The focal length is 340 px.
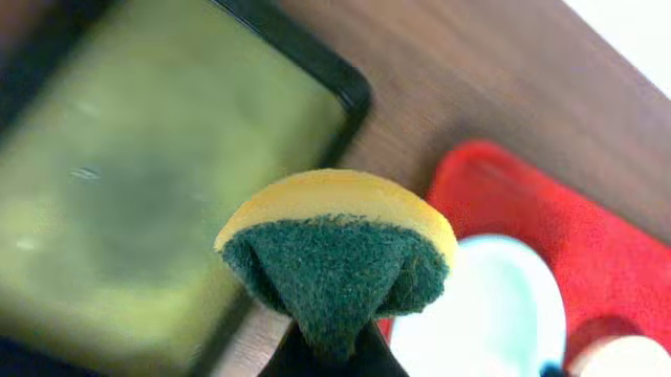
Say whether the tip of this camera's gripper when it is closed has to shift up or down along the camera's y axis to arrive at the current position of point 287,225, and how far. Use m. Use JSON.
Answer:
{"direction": "up", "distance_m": 0.027}

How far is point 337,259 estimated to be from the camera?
0.212ft

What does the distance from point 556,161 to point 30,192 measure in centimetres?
44.9

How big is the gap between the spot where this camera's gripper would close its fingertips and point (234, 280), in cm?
17.5

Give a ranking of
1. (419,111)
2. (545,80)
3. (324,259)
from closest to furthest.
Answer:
(324,259), (419,111), (545,80)

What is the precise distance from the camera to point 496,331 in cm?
32.5

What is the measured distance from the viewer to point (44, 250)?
0.700 ft

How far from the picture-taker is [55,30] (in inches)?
8.51

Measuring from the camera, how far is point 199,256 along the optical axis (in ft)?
0.796

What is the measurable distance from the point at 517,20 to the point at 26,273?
45.8cm

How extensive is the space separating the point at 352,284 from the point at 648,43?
47.2 cm

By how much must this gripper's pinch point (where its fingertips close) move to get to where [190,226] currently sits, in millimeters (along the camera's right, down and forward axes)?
(-103, -7, 146)

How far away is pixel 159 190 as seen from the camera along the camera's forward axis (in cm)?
23.5

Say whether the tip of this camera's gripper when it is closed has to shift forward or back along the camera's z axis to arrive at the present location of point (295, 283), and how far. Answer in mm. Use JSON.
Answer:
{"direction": "back", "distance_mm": 27}

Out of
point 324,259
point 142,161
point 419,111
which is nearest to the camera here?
point 324,259

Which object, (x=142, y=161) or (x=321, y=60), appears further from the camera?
(x=321, y=60)

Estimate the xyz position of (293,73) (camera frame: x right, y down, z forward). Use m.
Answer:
(-0.034, -0.090, 0.264)

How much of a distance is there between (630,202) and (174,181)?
0.484 m

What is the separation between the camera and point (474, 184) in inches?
12.57

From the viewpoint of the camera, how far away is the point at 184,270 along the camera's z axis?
0.239 metres

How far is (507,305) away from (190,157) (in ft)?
1.030

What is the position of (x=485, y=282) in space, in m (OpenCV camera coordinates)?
(0.141, 0.088, 0.321)

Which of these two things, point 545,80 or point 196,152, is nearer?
point 196,152

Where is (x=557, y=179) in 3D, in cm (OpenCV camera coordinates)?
(23.2, -1.1, 35.6)

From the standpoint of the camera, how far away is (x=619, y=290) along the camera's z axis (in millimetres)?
385

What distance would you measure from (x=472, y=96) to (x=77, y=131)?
32.0 centimetres

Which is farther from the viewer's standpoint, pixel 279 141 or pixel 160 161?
pixel 279 141
